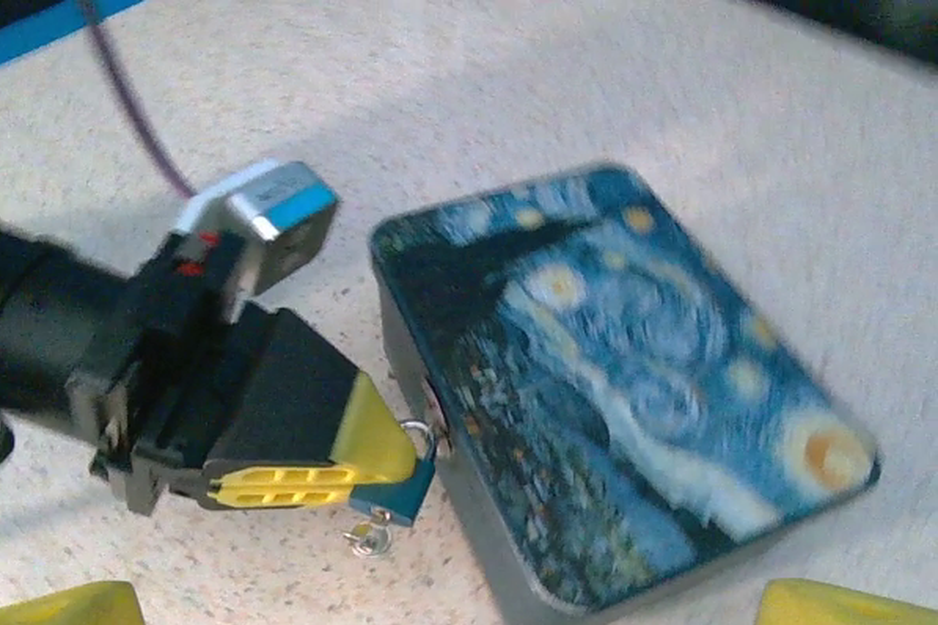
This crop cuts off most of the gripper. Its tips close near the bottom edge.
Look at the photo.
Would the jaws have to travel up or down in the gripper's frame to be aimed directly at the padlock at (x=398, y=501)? Down.
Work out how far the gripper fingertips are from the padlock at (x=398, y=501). Approximately 12.6 cm.
